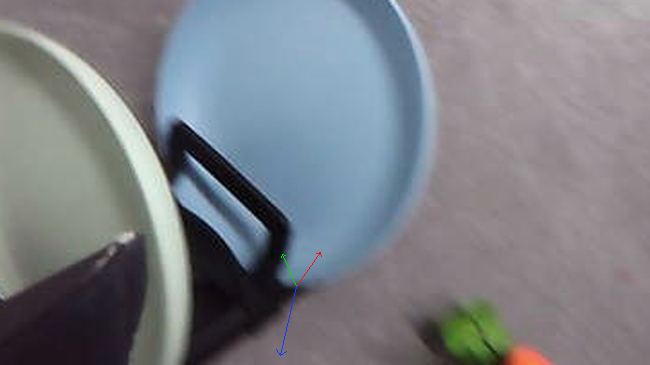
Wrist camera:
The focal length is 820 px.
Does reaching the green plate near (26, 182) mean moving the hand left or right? left
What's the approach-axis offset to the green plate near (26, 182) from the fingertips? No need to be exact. 28cm
